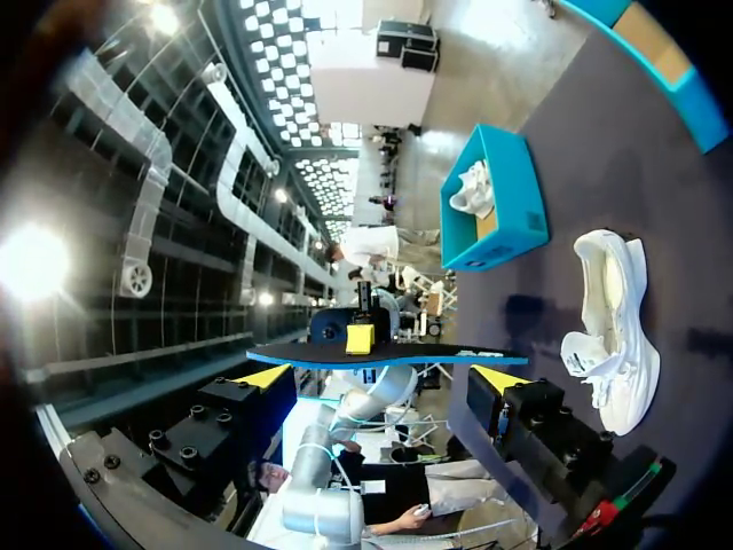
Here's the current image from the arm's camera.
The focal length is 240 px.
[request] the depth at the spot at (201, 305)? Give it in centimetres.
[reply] 439.6 centimetres
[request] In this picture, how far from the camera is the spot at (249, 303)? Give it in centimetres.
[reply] 627.5 centimetres
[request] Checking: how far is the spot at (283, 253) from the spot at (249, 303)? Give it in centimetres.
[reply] 192.8 centimetres
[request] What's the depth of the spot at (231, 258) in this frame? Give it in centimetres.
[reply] 543.0 centimetres
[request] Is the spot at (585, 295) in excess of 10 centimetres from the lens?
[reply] Yes
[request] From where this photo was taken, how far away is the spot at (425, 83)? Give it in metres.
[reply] 4.068 metres
